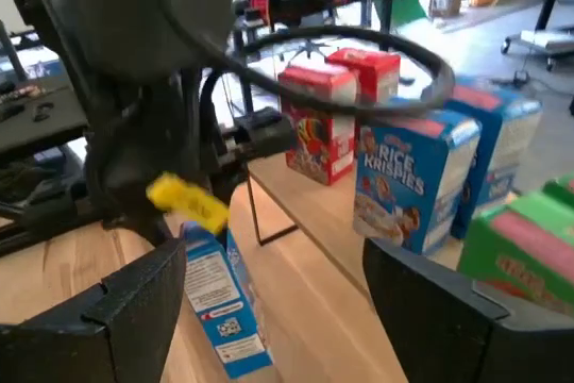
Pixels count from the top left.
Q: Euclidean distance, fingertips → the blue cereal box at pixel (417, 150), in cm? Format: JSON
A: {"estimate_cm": 17.9}
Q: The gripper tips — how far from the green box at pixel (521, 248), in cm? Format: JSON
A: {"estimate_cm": 11.9}
